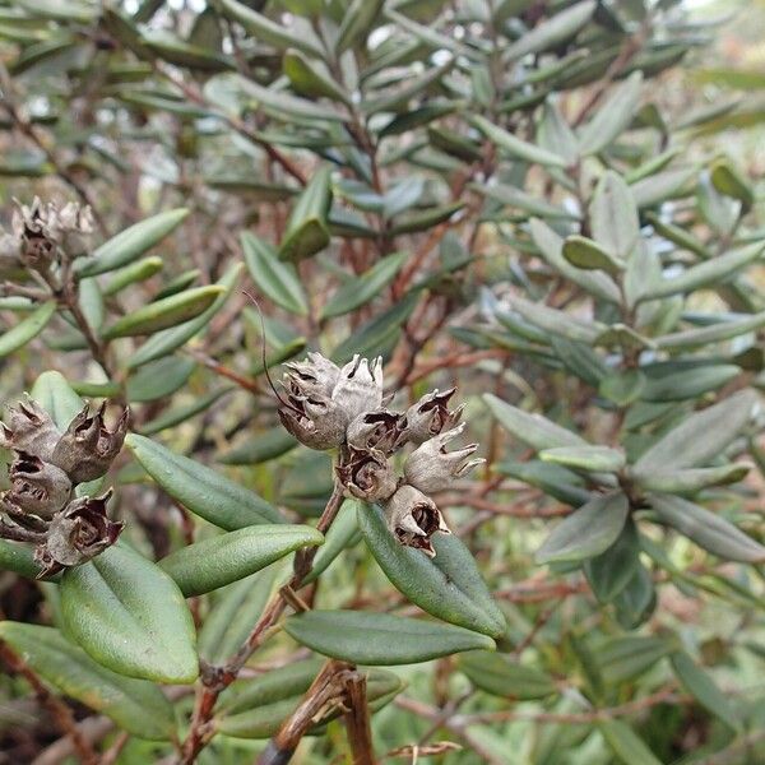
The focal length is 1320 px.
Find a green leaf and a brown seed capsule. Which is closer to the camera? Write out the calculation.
Green leaf: pixel (379, 636), depth: about 16.9 cm
Brown seed capsule: pixel (78, 534), depth: about 14.9 cm
Compare the depths: 14.9 < 16.9
Closer to the camera: brown seed capsule
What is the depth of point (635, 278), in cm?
22.1
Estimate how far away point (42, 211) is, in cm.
19.3
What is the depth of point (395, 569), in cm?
15.8
